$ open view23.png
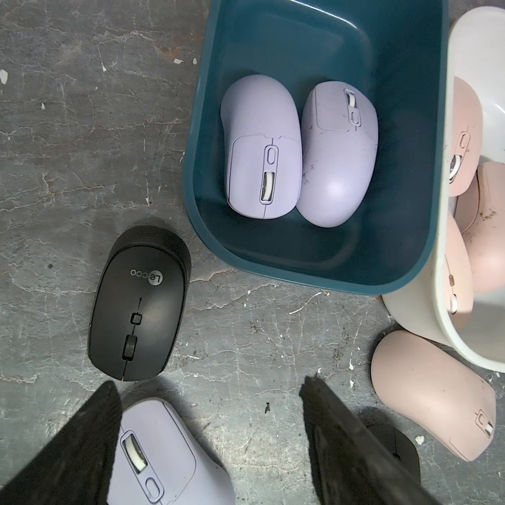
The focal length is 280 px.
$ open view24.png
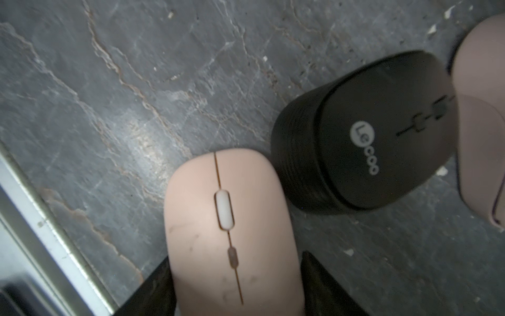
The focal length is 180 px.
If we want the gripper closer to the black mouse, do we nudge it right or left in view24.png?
Right
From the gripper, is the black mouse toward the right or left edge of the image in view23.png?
Left
